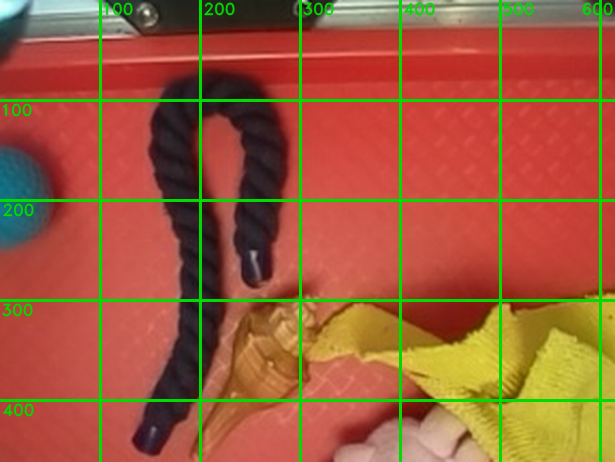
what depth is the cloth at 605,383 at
The camera depth at the cloth at 605,383 is 28.7 cm.
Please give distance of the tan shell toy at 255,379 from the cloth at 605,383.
The tan shell toy at 255,379 and the cloth at 605,383 sit about 14.1 cm from each other.
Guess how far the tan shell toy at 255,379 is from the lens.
The image puts the tan shell toy at 255,379 at a depth of 28.2 cm.
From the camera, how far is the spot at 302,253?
The z-distance from the camera to the spot at 302,253 is 29.5 cm.
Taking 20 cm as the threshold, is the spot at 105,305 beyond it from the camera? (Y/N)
Y
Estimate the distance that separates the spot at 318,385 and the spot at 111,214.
The real-world distance between the spot at 318,385 and the spot at 111,214 is approximately 11.2 cm.
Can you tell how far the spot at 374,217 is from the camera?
The spot at 374,217 lies at roughly 29.5 cm from the camera.
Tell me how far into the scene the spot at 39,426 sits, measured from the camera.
The spot at 39,426 lies at roughly 29.7 cm from the camera.
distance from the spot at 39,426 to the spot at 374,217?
As the crow flies, the spot at 39,426 to the spot at 374,217 is 16.9 cm.
